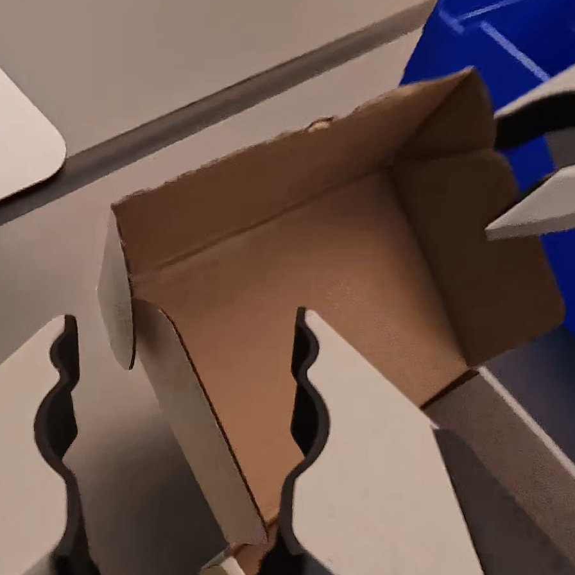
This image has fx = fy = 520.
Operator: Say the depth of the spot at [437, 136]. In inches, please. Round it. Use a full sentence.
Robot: The range from the camera to the spot at [437, 136] is 9 in.
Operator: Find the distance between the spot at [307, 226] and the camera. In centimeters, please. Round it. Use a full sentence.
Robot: From the viewpoint of this photo, the spot at [307, 226] is 22 cm away.
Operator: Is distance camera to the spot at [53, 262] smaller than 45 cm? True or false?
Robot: true
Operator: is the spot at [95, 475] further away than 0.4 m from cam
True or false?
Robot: false
